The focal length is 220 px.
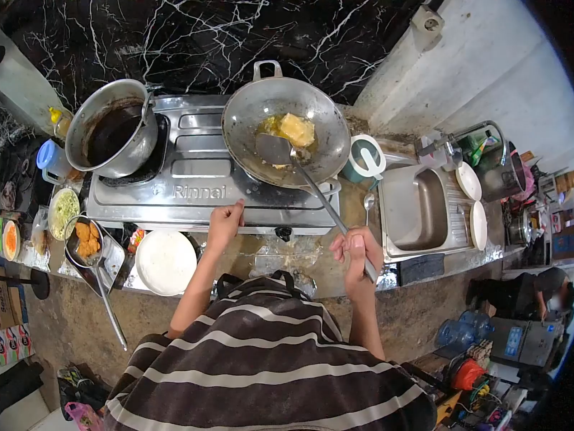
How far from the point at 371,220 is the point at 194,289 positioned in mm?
569

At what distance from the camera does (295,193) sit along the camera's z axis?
0.54 m

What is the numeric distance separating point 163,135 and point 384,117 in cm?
68.8

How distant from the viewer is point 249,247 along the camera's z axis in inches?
24.31

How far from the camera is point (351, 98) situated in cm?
63.5

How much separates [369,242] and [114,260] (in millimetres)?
707

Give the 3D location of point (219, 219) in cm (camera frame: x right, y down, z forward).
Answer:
(-13.9, 0.8, 44.4)

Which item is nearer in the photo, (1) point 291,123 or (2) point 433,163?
(1) point 291,123

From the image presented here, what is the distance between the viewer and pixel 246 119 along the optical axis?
0.49m

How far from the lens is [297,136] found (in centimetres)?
52.4

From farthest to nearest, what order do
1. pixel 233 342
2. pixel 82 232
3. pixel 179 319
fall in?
pixel 82 232, pixel 179 319, pixel 233 342

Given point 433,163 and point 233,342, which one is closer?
point 233,342

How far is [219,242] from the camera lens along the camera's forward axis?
0.42 metres

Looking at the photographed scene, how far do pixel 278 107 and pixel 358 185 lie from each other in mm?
367

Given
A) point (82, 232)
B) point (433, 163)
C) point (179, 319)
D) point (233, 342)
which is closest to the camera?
point (233, 342)

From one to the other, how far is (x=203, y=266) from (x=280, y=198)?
0.786 feet

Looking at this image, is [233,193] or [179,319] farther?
[233,193]

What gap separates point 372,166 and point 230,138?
0.44 metres

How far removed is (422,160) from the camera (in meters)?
0.78

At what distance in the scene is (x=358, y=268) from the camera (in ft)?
0.91

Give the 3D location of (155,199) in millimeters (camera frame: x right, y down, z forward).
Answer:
(-319, -40, 470)

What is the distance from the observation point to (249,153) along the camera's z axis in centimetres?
47.2

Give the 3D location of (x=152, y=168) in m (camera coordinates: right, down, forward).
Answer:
(-0.342, -0.123, 0.480)
